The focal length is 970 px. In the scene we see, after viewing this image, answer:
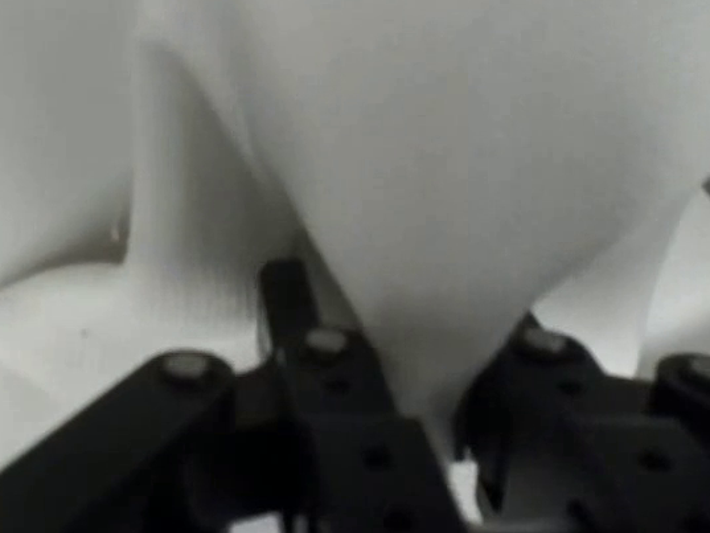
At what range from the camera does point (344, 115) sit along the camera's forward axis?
13.7 centimetres

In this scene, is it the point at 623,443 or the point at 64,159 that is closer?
the point at 623,443

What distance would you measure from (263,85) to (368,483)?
67 mm

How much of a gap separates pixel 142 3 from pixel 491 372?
0.259 ft

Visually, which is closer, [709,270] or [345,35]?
[345,35]

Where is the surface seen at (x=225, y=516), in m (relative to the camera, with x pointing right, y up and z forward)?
(-0.016, -0.031, 0.124)

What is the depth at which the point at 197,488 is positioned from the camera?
116mm

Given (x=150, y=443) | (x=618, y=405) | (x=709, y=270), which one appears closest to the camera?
(x=150, y=443)

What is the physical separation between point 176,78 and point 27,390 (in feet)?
0.238

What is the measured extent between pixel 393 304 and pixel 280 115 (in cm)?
3.2

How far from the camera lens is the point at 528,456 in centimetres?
12.1

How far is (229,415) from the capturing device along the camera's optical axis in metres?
0.116

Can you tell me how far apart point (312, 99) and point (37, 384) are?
82 millimetres

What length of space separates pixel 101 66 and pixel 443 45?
63mm

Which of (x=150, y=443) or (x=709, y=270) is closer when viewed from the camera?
(x=150, y=443)

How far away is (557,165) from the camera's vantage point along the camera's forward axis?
0.132 metres

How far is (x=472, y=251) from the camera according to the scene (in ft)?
0.451

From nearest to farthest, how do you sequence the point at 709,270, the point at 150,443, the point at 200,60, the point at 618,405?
the point at 150,443, the point at 618,405, the point at 200,60, the point at 709,270

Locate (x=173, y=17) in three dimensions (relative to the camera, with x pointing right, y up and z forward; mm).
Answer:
(-28, 39, 148)

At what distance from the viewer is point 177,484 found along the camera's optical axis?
0.356ft

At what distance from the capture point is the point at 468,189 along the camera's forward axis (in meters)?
0.135

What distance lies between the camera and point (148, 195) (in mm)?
159

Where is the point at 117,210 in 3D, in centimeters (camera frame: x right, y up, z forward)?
(-4.3, 1.0, 17.3)
